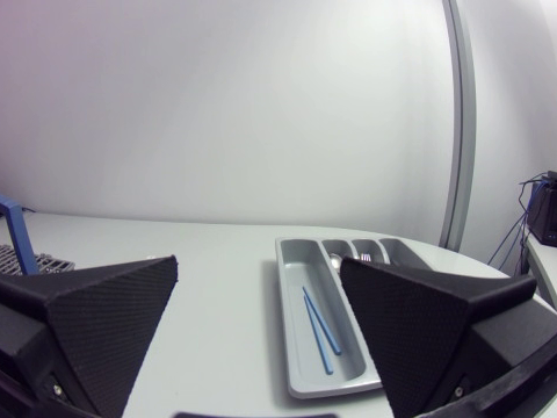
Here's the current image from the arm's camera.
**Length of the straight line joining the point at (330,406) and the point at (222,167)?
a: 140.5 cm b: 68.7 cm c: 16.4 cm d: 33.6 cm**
b

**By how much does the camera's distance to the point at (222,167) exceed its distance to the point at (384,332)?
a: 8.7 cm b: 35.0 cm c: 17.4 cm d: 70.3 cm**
d

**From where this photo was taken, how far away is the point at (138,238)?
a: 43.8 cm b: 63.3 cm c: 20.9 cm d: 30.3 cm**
b

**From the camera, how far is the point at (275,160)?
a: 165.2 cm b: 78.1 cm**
b

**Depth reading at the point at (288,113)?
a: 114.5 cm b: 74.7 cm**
b

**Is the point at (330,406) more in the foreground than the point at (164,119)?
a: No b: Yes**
b

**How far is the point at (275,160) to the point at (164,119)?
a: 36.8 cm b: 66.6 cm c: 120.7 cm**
a

